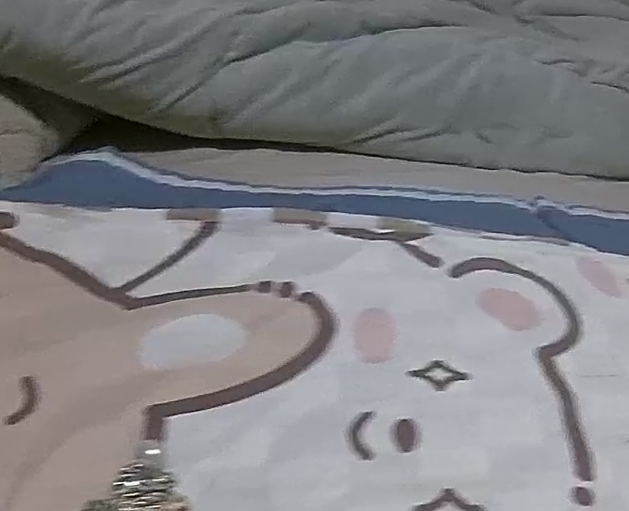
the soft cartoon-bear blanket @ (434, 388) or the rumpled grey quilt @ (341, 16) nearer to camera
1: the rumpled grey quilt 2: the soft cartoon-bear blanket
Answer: 2
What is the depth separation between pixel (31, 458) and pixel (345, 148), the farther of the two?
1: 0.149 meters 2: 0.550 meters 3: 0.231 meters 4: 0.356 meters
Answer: 4
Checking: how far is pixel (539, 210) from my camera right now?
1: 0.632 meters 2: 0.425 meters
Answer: 1
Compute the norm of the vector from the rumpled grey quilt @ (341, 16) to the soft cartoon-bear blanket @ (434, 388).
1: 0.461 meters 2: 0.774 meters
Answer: 1
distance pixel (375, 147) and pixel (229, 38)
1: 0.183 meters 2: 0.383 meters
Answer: 1
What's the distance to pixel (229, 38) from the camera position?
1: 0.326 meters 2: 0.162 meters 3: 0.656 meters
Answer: 3
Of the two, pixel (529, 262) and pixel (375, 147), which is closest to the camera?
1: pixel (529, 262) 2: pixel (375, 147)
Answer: 1
